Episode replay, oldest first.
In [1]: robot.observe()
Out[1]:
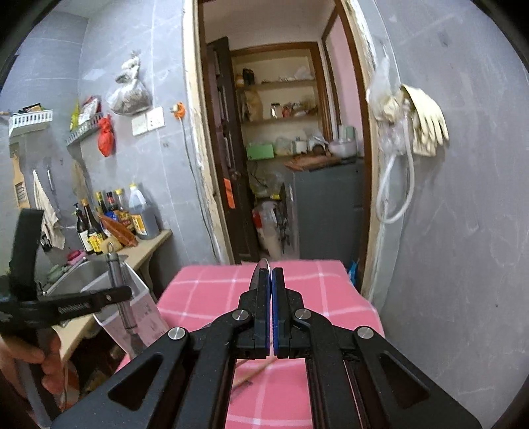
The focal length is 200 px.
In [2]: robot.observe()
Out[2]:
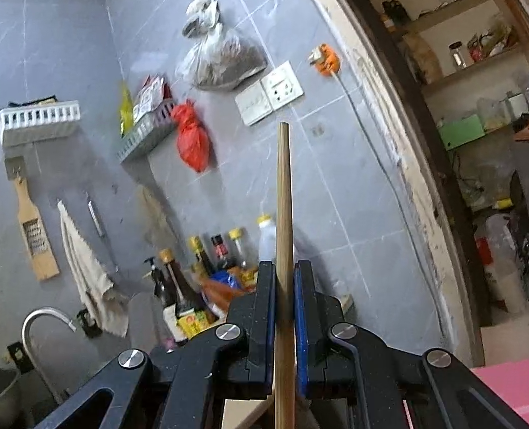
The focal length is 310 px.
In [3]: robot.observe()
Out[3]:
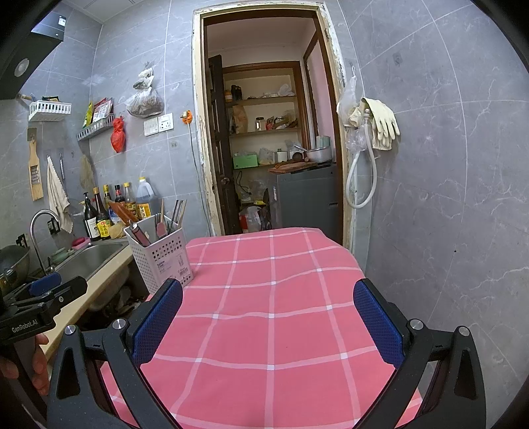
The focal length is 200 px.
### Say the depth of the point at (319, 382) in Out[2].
0.069 m

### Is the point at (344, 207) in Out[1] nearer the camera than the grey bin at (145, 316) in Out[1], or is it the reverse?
The grey bin at (145, 316) in Out[1]

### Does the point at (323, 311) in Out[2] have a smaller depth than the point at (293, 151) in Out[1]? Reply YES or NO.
YES

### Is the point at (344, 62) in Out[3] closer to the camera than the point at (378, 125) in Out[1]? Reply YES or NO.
NO

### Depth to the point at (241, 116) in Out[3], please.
2.004 m

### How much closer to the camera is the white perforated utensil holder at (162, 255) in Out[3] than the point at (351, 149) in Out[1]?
0.771 m

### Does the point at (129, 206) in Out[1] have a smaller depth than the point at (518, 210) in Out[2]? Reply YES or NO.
YES

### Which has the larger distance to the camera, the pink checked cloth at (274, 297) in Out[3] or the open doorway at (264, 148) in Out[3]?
The open doorway

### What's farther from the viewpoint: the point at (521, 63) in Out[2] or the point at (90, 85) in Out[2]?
The point at (521, 63) in Out[2]

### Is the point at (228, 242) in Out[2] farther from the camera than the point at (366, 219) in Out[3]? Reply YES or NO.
NO

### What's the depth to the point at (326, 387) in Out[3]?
0.179 m

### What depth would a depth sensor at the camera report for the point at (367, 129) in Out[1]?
0.709 m

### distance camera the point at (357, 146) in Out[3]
0.786 m

